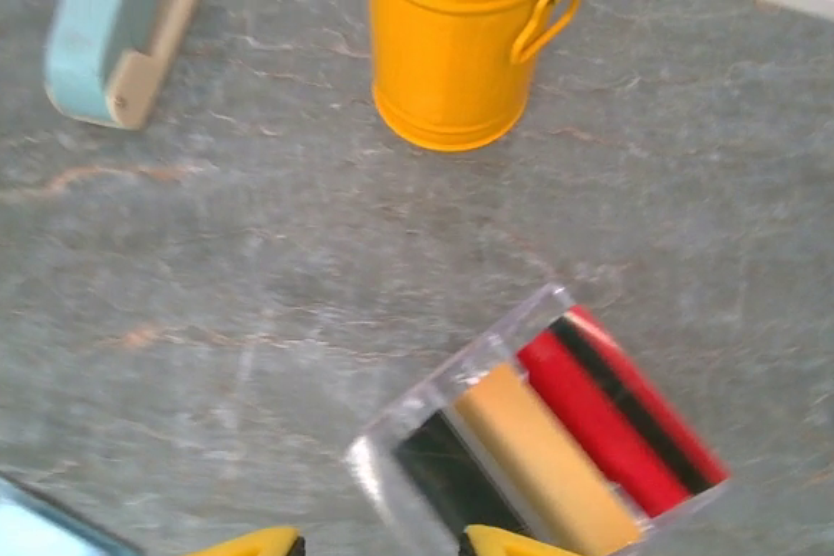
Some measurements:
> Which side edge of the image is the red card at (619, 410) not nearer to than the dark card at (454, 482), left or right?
left
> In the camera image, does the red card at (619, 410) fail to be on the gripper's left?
yes
